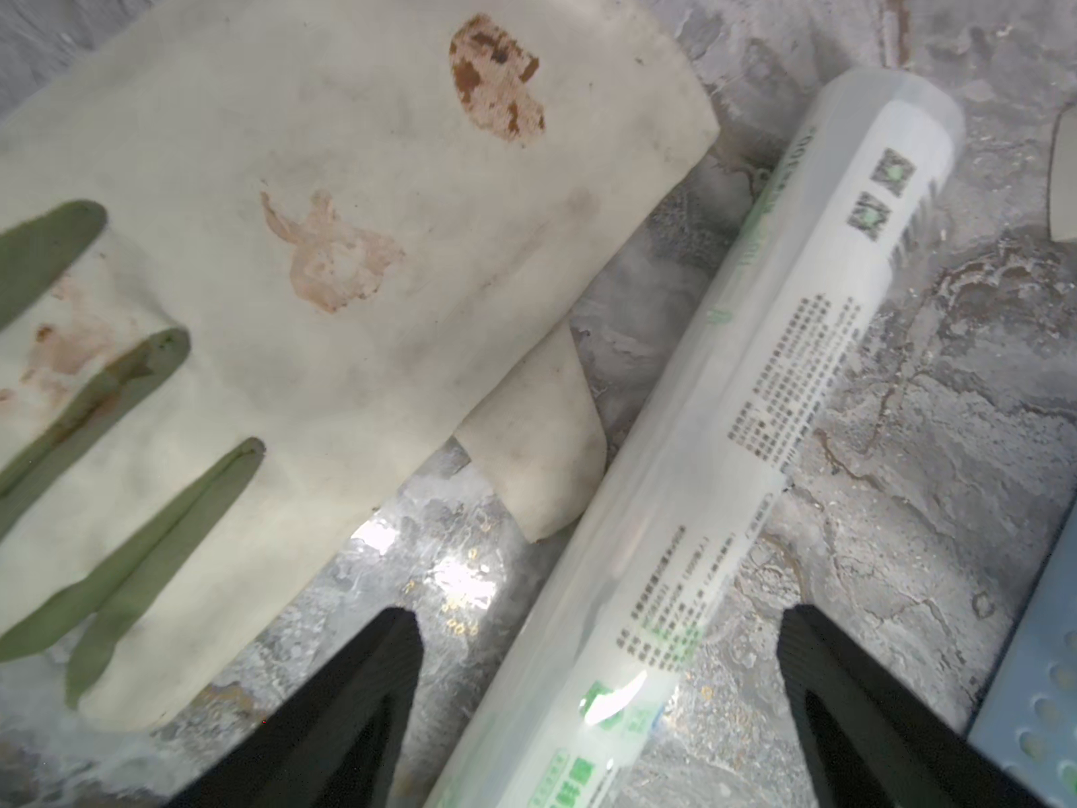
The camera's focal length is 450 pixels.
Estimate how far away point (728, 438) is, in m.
0.12
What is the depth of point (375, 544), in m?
0.15
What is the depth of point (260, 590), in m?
0.14
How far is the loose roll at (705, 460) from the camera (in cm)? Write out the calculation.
Real size ≈ 4.5 cm
Edges: (636, 422), (777, 500)
Size in the image = √((777 − 636)² + (500 − 422)²) = 161 px
Distance from the camera = focal length × real size ÷ size in the image = 450 × 4.5 ÷ 161 = 12.6 cm
